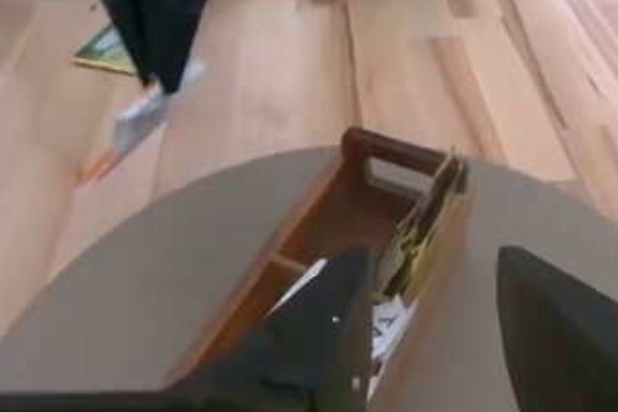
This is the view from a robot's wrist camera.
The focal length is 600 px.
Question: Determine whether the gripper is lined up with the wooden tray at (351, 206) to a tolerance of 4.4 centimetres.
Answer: No

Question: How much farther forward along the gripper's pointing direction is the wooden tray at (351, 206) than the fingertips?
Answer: 204 millimetres

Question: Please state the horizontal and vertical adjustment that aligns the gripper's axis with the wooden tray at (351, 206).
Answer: Left: 30 millimetres, then down: 78 millimetres

